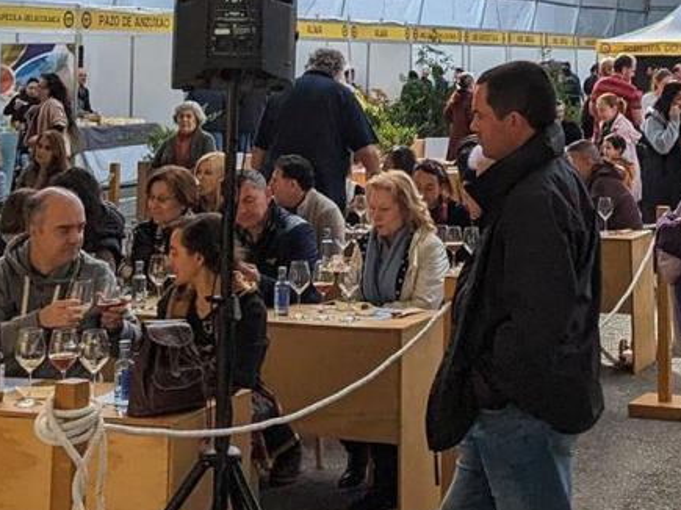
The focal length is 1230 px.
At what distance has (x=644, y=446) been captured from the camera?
17.8 feet

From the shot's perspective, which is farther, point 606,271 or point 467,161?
point 467,161

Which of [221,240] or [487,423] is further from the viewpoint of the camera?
[221,240]

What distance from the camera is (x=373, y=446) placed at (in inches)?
190

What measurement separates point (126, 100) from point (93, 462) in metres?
13.0

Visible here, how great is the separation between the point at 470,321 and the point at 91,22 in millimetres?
12783

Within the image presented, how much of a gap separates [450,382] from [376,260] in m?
2.52

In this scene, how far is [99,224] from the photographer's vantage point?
18.2 feet

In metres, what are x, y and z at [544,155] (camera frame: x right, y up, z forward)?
(0.46, 0.23, 2.77)

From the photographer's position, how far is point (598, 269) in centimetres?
294

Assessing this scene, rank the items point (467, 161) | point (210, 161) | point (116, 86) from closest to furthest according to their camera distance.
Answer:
point (210, 161) → point (467, 161) → point (116, 86)

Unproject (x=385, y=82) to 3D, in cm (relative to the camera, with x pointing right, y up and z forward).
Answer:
(77, 290, 2070)

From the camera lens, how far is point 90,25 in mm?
14831

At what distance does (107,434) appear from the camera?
307cm

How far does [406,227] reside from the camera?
5.26 meters

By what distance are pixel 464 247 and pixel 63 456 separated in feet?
11.2

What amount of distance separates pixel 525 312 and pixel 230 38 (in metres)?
1.25

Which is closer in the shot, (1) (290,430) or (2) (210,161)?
(1) (290,430)

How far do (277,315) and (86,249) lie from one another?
1.01 metres

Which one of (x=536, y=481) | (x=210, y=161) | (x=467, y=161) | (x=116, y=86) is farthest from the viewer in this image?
(x=116, y=86)

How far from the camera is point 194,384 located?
3.25 m

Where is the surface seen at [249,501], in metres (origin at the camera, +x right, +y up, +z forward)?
(-0.23, -0.63, 3.24)

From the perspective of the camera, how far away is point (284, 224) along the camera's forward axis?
218 inches
